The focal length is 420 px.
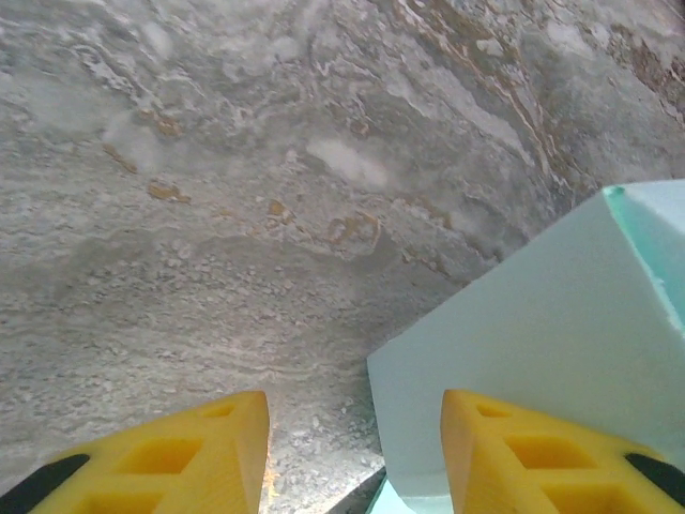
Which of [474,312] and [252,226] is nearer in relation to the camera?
[474,312]

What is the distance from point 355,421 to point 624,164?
0.214 m

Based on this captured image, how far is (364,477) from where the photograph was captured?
149 millimetres

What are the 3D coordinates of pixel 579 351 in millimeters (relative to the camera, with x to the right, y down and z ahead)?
(42, 17, 75)

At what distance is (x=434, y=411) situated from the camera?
0.380 feet

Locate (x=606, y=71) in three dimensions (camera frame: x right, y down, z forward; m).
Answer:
(0.147, -0.106, 0.236)

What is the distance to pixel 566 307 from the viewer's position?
3.08 inches

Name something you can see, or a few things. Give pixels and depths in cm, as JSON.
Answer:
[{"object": "box", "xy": [534, 333], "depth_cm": 8.5}]

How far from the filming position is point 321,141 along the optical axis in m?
0.147

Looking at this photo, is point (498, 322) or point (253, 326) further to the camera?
point (253, 326)

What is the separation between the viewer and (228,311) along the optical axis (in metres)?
0.129

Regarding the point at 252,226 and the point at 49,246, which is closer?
the point at 49,246

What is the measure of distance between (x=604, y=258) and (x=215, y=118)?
0.112 meters

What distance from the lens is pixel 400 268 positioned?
16.1 centimetres

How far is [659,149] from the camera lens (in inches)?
10.28

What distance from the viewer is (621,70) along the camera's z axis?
0.800 ft

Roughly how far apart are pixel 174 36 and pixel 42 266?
0.248ft

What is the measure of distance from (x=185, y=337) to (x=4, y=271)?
4.7 cm
